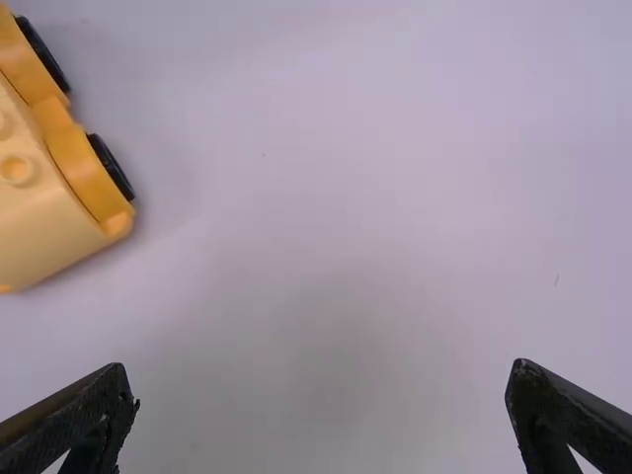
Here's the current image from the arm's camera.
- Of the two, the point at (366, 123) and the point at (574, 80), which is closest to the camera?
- the point at (366, 123)
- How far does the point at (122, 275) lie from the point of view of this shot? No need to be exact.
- approximately 0.15 meters
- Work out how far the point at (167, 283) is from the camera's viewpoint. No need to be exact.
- approximately 0.15 meters
